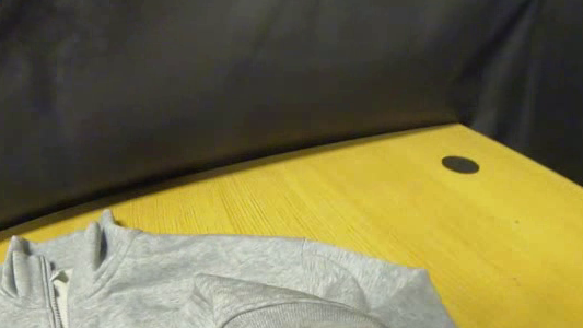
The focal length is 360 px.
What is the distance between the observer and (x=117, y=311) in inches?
8.21

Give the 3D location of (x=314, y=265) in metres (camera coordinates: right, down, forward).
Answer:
(0.014, 0.079, 0.233)

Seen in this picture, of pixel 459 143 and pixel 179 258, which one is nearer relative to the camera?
pixel 179 258

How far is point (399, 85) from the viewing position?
1.456 ft

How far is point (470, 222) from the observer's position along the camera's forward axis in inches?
11.75

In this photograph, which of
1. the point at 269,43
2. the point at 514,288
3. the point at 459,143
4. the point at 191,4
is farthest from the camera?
the point at 459,143

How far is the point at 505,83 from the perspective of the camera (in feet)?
1.693

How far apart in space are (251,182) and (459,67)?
1.165ft

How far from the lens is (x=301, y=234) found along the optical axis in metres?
0.300

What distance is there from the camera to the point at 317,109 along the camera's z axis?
418 millimetres

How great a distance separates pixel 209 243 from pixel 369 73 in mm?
292

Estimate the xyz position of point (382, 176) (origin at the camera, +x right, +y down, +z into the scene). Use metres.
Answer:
(0.101, 0.015, 0.383)

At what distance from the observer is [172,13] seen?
30.2cm

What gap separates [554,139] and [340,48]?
462 millimetres

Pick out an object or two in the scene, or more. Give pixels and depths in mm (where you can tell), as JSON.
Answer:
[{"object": "yellow wooden table", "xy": [582, 272], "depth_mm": 214}, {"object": "zip collar", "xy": [92, 260]}]

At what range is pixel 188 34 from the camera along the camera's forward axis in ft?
1.045

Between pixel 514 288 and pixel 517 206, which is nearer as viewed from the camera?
pixel 514 288

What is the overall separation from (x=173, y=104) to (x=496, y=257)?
1.162 ft
